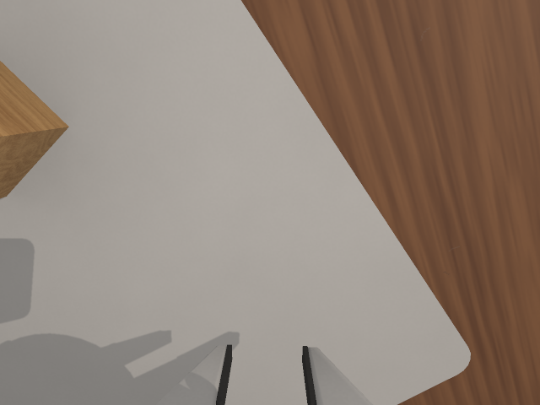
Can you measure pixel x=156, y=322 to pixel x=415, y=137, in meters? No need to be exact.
0.11
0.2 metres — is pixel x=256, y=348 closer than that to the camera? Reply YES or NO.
YES
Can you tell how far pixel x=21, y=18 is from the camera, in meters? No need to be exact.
0.10
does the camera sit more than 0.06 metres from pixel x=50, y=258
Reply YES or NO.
YES
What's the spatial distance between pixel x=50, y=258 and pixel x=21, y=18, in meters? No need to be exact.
0.07
